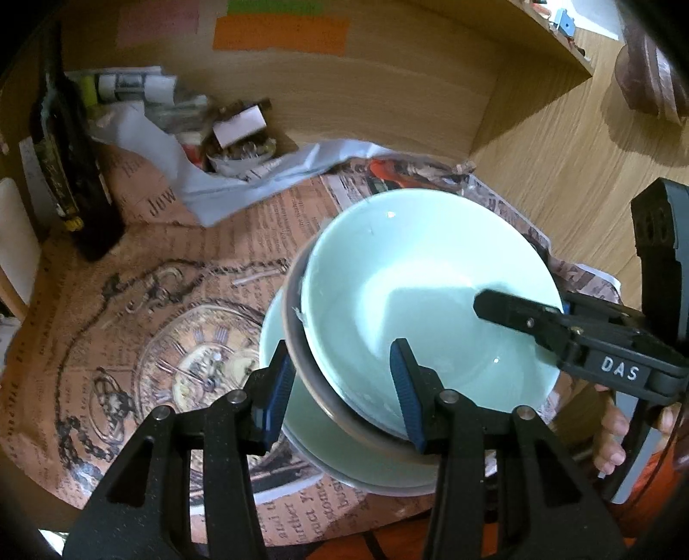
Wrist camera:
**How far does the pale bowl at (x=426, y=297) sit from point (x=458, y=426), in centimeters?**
I get 11.2 cm.

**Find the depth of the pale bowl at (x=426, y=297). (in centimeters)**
Close to 16.7 cm.

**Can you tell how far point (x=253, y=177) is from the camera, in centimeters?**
32.3 cm from the camera.

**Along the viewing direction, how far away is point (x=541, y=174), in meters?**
Estimated at 0.328 m.

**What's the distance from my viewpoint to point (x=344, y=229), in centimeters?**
14.1 cm, roughly.

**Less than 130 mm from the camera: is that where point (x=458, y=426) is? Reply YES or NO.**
YES

